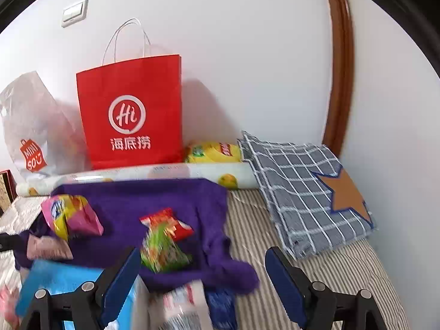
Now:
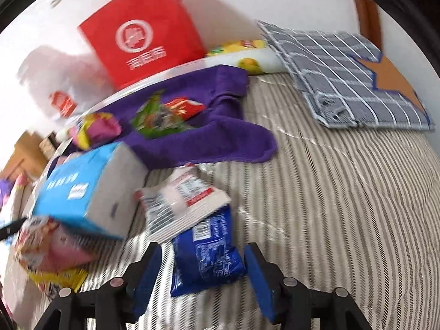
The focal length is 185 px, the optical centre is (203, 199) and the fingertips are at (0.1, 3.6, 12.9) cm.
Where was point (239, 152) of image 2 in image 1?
[232, 288]
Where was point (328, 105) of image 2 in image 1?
[299, 243]
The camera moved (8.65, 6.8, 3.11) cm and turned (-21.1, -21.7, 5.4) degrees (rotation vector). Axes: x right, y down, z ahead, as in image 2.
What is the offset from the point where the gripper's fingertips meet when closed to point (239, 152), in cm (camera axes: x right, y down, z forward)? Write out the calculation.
Match in image 1: (232, 288)
Lens distortion: large, but it has little effect on this depth
Without the rotation = (232, 288) rotated by (21.1, 21.7, -5.4) degrees = (311, 213)
Disparity in x = 311 - 239 = 72 px
Pixels from centre = 311 - 203 = 108 px
Depth = (focal length * move right - pixels from centre * move ahead) / disparity = (185 * 8.65 - 108 * 3.11) / 72 = (1600.25 - 335.88) / 72 = 1264.37 / 72 = 17.6 cm
Right of the camera: about 3.5 cm
Down from the camera: about -4.7 cm
Offset = (right, down, depth) - fingertips = (3.5, -4.7, 17.6) - (0.1, 3.6, 12.9) = (3.4, -8.3, 4.7) cm
Is that point where the fingertips would close? no
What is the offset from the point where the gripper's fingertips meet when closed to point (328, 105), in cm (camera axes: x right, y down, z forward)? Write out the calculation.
Match in image 1: (299, 243)
Lens distortion: too large to triangulate
Estimated depth: about 14.1 cm
Right of the camera: about 13.1 cm
Down from the camera: about -9.9 cm
Offset = (right, down, depth) - fingertips = (13.1, -9.9, 14.1) - (0.1, 3.6, 12.9) = (13.0, -13.5, 1.2) cm
Is that point where the fingertips would close? no
